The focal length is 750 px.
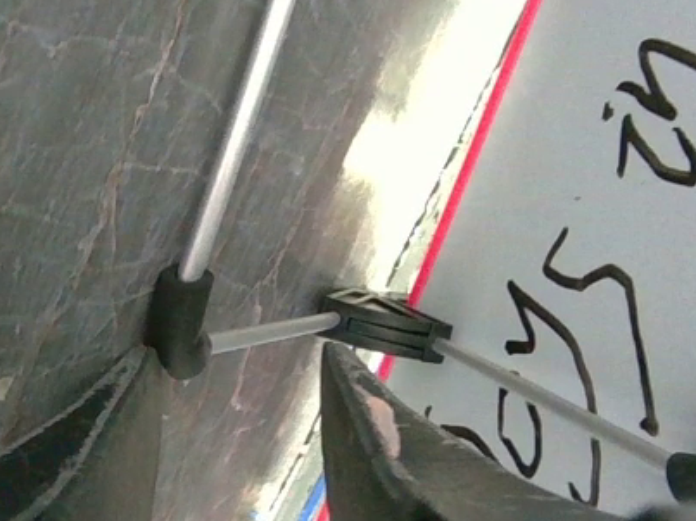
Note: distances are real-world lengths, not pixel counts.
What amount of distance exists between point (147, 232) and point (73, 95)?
0.119 feet

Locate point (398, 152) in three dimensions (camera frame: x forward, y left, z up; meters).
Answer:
(0.263, -0.016, 0.037)

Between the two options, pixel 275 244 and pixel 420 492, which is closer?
pixel 420 492

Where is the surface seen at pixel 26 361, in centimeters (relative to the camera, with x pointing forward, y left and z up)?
(11.0, 5.0, -1.6)

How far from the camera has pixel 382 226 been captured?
28.2 centimetres

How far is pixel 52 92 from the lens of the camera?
0.305ft

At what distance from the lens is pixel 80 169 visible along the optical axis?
0.342ft

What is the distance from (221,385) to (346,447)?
98 millimetres

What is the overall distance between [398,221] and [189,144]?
18.0cm

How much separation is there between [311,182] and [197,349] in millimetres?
61

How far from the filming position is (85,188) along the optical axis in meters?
0.107

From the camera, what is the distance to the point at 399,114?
0.245 m

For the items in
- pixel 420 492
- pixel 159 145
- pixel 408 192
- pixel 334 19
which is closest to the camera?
pixel 420 492

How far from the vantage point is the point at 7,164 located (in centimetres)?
9.0

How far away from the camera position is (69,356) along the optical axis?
121mm

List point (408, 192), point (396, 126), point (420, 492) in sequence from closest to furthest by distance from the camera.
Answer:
point (420, 492) → point (396, 126) → point (408, 192)

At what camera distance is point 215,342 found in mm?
173

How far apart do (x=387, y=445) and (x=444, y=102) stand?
219 millimetres

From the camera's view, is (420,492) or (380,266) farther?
(380,266)

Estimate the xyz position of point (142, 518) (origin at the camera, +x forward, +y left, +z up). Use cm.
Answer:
(11.6, 3.3, -4.2)

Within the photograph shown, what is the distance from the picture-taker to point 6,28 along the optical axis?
0.082 m

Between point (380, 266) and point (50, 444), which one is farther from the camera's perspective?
point (380, 266)

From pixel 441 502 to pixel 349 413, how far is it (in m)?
0.032
